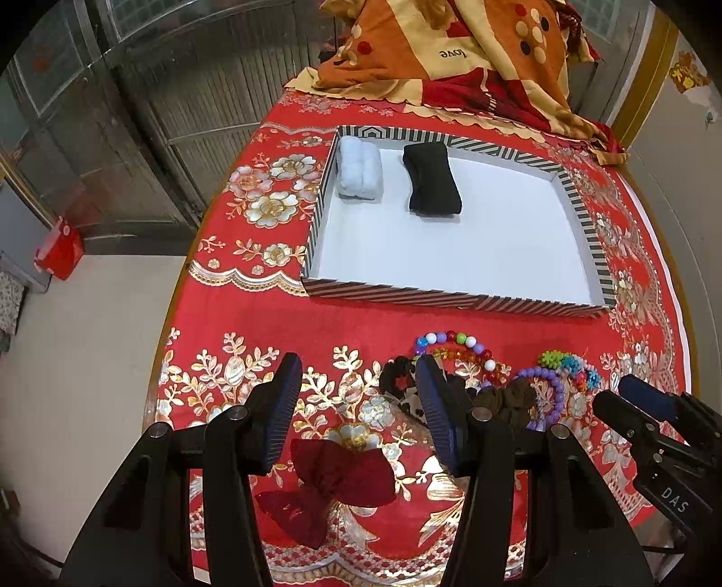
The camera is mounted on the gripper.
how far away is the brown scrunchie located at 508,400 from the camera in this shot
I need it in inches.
6.9 in or so.
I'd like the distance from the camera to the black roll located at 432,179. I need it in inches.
Estimated at 10.8 in.
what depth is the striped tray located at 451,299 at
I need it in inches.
It's roughly 8.7 in from the lens.
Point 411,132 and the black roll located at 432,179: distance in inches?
Estimated: 3.5 in.
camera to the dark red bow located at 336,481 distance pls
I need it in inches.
It's 6.7 in away.
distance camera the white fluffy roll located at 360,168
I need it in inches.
It's about 10.8 in away.
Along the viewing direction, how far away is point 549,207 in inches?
I'd say 11.9 in.
